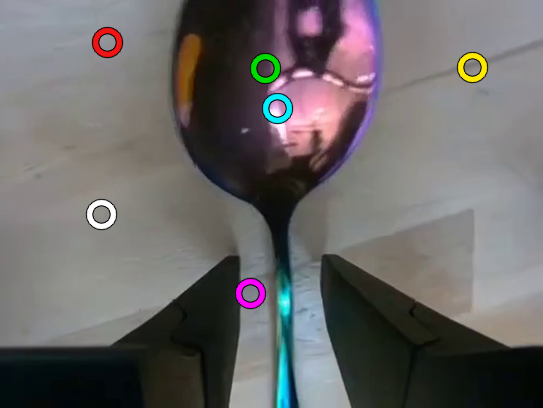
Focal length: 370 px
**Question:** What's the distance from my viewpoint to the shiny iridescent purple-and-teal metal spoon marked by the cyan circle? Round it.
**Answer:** The depth at the shiny iridescent purple-and-teal metal spoon marked by the cyan circle is 3 in.

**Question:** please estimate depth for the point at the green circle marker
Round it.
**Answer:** The distance from the camera to the point at the green circle marker is 3 in.

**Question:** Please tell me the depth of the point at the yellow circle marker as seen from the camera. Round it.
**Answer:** The distance between the lens and the point at the yellow circle marker is 3 in.

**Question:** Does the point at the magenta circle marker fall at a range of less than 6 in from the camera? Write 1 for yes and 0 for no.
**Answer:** 1

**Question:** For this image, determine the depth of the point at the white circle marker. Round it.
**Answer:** The point at the white circle marker sits 3 in from the camera.

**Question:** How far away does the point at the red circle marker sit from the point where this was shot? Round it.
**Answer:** In this image, the depth of the point at the red circle marker is roughly 3 in.

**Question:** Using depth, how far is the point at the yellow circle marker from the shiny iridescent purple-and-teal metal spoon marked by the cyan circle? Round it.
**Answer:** A straight line from the point at the yellow circle marker to the shiny iridescent purple-and-teal metal spoon marked by the cyan circle would be 2 in long.

